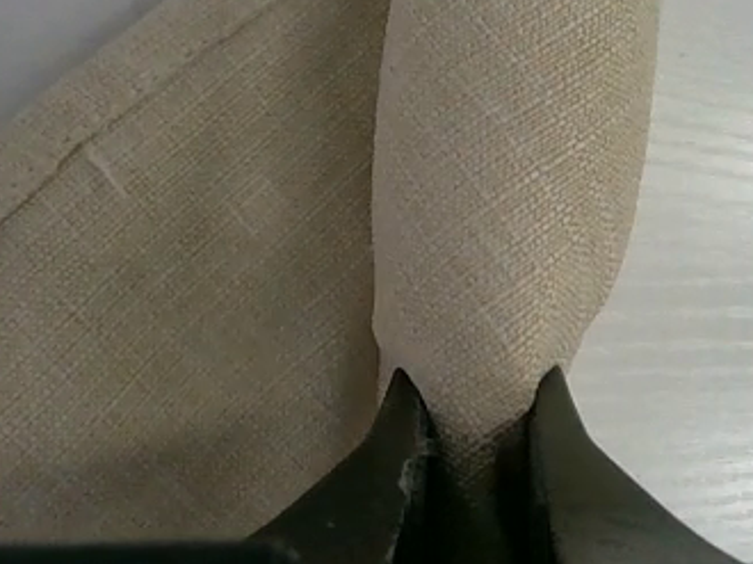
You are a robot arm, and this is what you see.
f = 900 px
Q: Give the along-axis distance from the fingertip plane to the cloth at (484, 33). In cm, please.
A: 2.6 centimeters
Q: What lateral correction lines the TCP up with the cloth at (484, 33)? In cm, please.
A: 0.1 centimeters to the right
